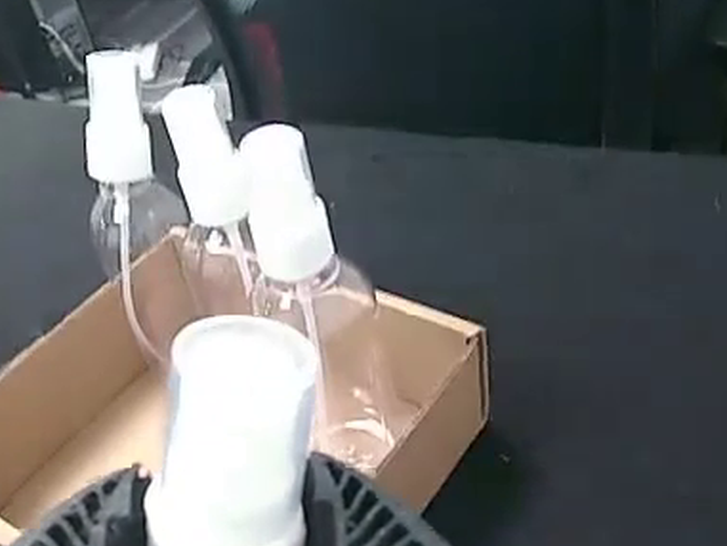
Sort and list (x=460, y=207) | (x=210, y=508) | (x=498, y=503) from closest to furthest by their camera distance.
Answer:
1. (x=210, y=508)
2. (x=498, y=503)
3. (x=460, y=207)

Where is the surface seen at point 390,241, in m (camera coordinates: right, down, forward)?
(0.012, -0.014, 0.394)

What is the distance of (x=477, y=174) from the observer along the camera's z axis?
1.365 ft

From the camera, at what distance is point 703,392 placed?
0.31m

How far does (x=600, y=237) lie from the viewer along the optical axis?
0.37 metres

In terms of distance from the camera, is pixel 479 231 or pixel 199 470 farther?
pixel 479 231

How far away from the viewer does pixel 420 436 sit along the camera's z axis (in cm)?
27.2

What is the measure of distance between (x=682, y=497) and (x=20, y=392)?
0.23 metres

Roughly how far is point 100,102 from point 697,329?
0.23 meters

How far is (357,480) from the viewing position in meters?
0.12

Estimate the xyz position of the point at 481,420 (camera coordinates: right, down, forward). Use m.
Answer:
(0.042, 0.053, 0.310)

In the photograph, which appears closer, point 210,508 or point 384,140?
point 210,508

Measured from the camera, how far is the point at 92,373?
0.33 metres

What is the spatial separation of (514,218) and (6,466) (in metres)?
0.24

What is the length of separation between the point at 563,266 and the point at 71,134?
308mm

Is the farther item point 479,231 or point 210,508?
point 479,231

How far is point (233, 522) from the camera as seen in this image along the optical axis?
0.11 metres

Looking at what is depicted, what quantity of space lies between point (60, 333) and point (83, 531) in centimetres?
22.9

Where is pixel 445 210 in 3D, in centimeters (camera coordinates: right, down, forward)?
(3.7, -2.8, 40.3)

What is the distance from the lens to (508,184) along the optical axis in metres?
0.41

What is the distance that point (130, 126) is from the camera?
267 mm

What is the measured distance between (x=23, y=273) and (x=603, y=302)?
27.7 centimetres

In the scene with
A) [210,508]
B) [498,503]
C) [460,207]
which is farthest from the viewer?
[460,207]
